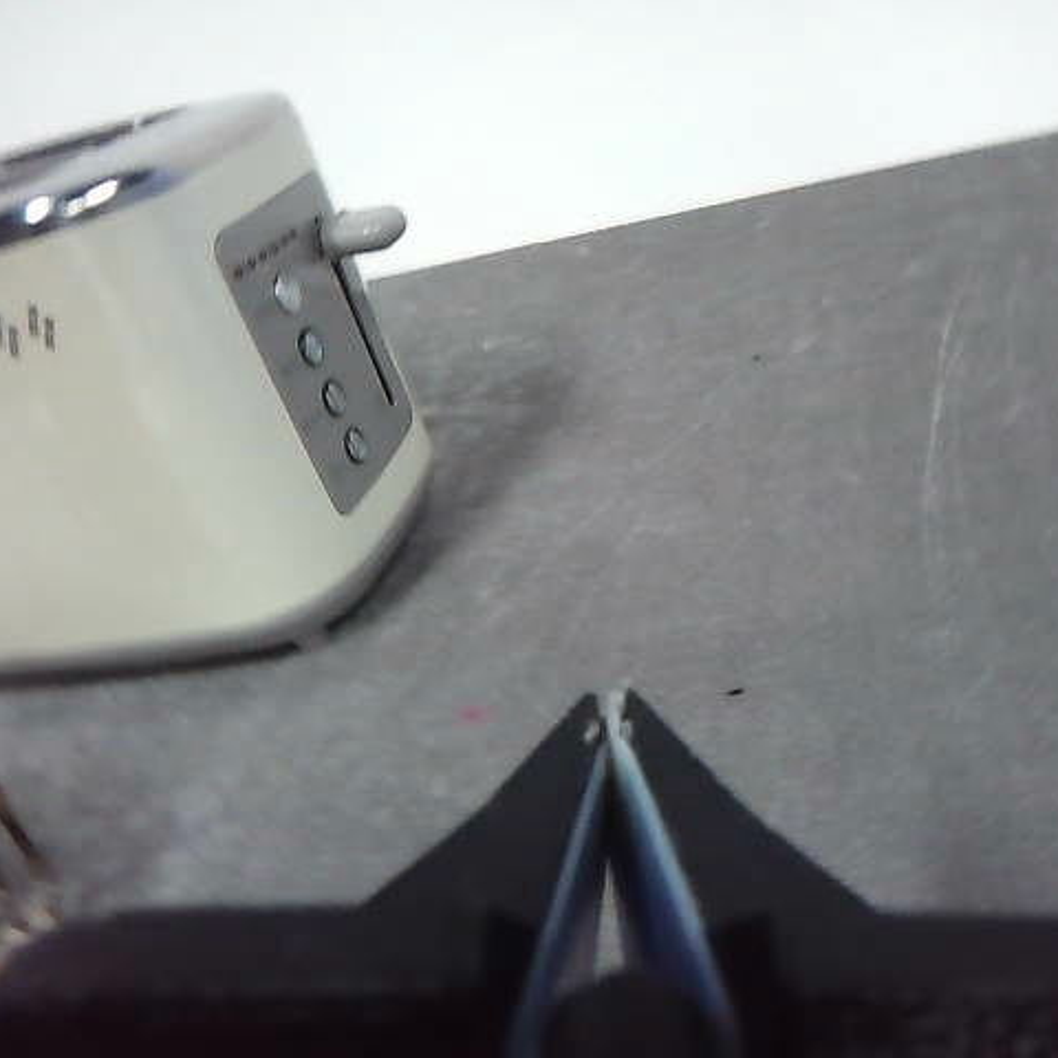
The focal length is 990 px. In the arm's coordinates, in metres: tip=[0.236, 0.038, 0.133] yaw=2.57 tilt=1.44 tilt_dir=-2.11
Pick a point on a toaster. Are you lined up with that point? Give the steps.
Toaster: at (111, 417)
Where the gripper would land if lowered vertically: below the picture
Error right in the picture ≈ -0.170 m
Error up in the picture ≈ 0.209 m
Picture right, in the arm's axes = (cos(yaw), sin(yaw)) = (cos(2.57), sin(2.57)) = (-0.841, 0.541)
Picture up, in the arm's axes = (-sin(yaw), cos(yaw)) = (-0.541, -0.841)
Move = error right × picture right + error up × picture up = -0.170 × (-0.841, 0.541) + 0.209 × (-0.541, -0.841) = (0.030, -0.268) m
Goal = tip + move = (0.236, 0.038) + (0.030, -0.268) = (0.266, -0.230) m
Distance to move = √(0.030² + (-0.268)²) = 0.270 m
Lined up (within 0.02 m)? 0.270 ≥ 0.02, so no
